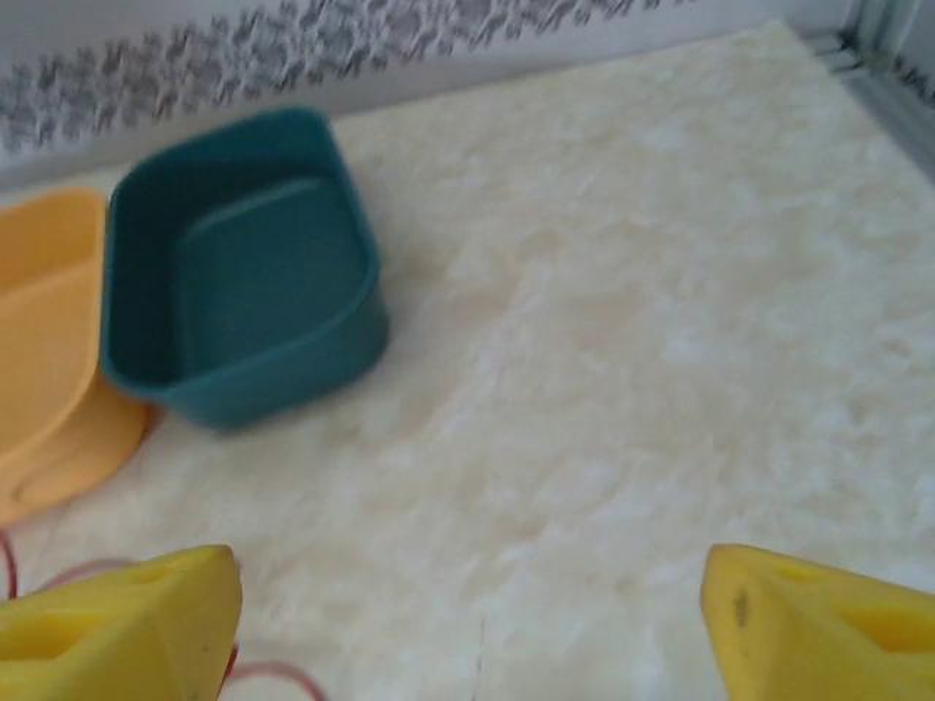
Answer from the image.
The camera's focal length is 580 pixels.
<question>In this gripper-camera shot, is the orange tray at (69, 431) positioned within 10 cm of the fingertips, measured point to point?
(a) Yes
(b) No</question>
<answer>b</answer>
<question>Horizontally, is the gripper on the left of the teal tray at (244, 310)?
(a) Yes
(b) No</question>
<answer>b</answer>
<question>To reach the orange tray at (69, 431), which vertical direction in the picture must the teal tray at (244, 310) travel?
(a) down
(b) up</question>
<answer>a</answer>
